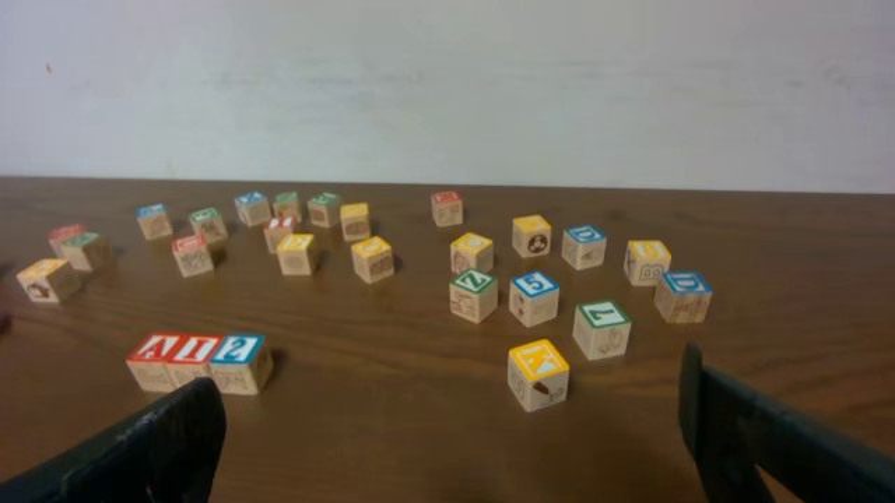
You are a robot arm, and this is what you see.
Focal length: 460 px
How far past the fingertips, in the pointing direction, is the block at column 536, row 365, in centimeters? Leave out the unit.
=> 16
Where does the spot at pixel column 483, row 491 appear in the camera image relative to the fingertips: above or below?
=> below
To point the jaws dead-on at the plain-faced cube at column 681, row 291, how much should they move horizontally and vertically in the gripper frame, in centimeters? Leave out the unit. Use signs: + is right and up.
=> 18, -10
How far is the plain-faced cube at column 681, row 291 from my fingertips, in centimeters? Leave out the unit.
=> 32
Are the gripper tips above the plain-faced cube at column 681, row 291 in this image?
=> no
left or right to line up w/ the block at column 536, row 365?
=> right
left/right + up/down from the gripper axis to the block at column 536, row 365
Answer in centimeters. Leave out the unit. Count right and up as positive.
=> 6, -12
